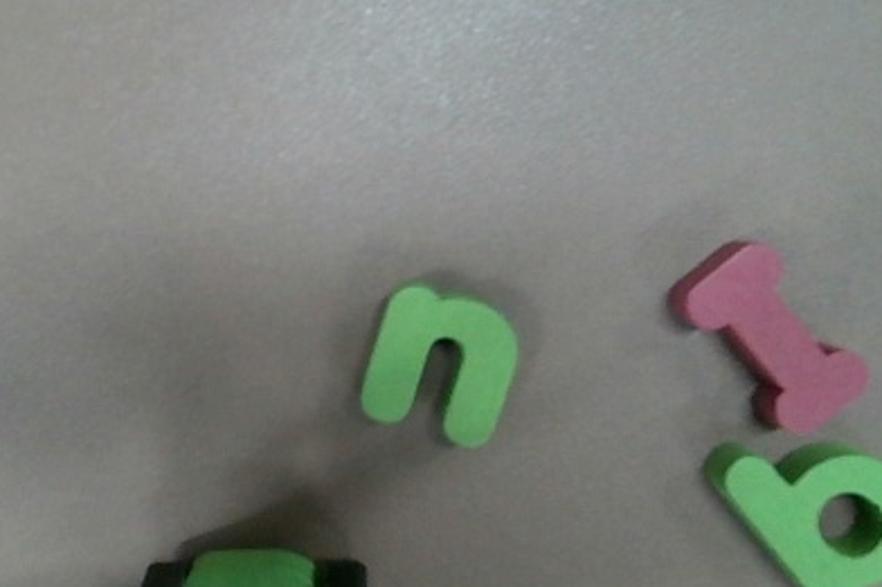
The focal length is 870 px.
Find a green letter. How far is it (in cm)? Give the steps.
Position in the image: (781, 500)
Edges: (764, 546), (869, 458)
Size in pixels = sqrt((869 - 764)^2 + (546 - 458)^2) = 137 px
Actual size: about 2.2 cm
Distance = focal length * actual size / size in pixels = 870 * 2.2 / 137 = 14.0 cm
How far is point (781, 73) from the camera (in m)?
0.142
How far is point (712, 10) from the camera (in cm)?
14.2
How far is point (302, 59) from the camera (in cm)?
14.6
